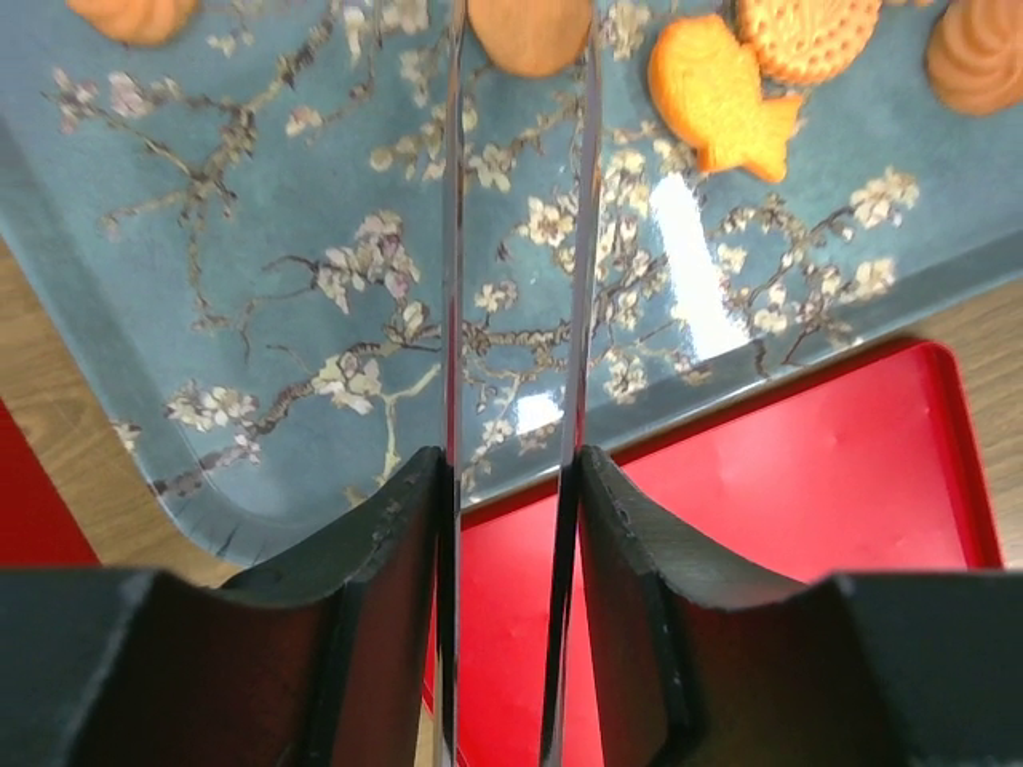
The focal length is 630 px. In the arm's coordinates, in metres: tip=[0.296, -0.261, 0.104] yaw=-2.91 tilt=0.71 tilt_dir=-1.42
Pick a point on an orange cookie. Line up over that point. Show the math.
Orange cookie: at (808, 40)
Where the gripper would land: (497, 395)
Gap right in the image ≈ 0.105 m
Gap up in the image ≈ 0.120 m
Image right, in the arm's axes = (cos(yaw), sin(yaw)) = (cos(-2.91), sin(-2.91)) = (-0.973, -0.230)
Image up, in the arm's axes = (-sin(yaw), cos(yaw)) = (0.230, -0.973)
Move = gap right × image right + gap up × image up = 0.105 × (-0.973, -0.230) + 0.120 × (0.230, -0.973) = (-0.075, -0.141) m
New position = tip + move = (0.296, -0.261) + (-0.075, -0.141) = (0.221, -0.402) m
Distance to move = √((-0.075)² + (-0.141)²) = 0.160 m
Lined up already (within 0.02 m)? 0.160 ≥ 0.02, so no
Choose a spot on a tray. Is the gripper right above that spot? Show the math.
Tray: at (221, 198)
Where the gripper would land: (497, 395)
Gap right in the image ≈ -0.095 m
Gap up in the image ≈ 0.073 m
Image right, in the arm's axes = (cos(yaw), sin(yaw)) = (cos(-2.91), sin(-2.91)) = (-0.973, -0.230)
Image up, in the arm's axes = (-sin(yaw), cos(yaw)) = (0.230, -0.973)
Move = gap right × image right + gap up × image up = -0.095 × (-0.973, -0.230) + 0.073 × (0.230, -0.973) = (0.109, -0.049) m
New position = tip + move = (0.296, -0.261) + (0.109, -0.049) = (0.405, -0.310) m
Distance to move = √(0.109² + (-0.049)²) = 0.120 m
Lined up (within 0.02 m)? 0.120 ≥ 0.02, so no
